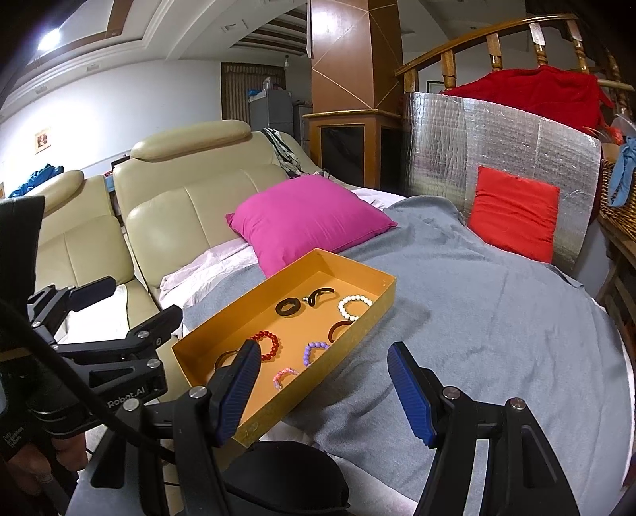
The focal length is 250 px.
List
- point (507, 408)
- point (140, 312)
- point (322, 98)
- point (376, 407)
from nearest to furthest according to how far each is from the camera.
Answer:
point (507, 408), point (376, 407), point (140, 312), point (322, 98)

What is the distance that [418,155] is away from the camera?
1.05m

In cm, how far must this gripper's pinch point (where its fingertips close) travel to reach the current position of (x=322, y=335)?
28.7

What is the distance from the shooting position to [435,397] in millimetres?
80

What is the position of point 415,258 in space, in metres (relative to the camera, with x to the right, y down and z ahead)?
(0.249, -0.057, 0.621)

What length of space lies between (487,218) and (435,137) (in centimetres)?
48.1

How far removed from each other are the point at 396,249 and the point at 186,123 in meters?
4.19

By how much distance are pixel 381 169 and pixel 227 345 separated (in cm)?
104.4

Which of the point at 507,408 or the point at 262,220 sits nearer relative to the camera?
the point at 507,408

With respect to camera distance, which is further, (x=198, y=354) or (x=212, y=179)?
(x=212, y=179)

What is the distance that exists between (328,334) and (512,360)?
33.5 cm

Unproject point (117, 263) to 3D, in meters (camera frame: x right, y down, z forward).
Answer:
(-0.704, -0.058, 0.625)

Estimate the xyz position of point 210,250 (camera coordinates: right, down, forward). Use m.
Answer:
(-0.346, -0.093, 0.700)

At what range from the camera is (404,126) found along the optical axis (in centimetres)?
100.8

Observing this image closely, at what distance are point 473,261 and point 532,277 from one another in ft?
0.69

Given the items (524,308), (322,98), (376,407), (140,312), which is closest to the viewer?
(376,407)

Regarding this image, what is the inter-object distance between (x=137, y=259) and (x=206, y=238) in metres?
0.25

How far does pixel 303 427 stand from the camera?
0.29 metres

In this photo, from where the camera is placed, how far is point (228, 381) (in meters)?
0.09

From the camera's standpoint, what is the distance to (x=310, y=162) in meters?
1.15

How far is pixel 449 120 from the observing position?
0.84m

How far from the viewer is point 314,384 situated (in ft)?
1.06

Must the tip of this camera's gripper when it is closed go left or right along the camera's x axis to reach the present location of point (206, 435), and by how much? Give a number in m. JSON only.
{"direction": "left", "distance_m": 0.040}

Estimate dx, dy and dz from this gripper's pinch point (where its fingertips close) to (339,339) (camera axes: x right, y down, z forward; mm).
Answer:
(23, 47, 205)

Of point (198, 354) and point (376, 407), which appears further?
point (198, 354)

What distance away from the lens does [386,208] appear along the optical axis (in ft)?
2.60

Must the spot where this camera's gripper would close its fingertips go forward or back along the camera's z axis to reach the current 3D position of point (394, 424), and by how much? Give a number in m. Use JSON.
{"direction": "forward", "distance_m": 0.140}
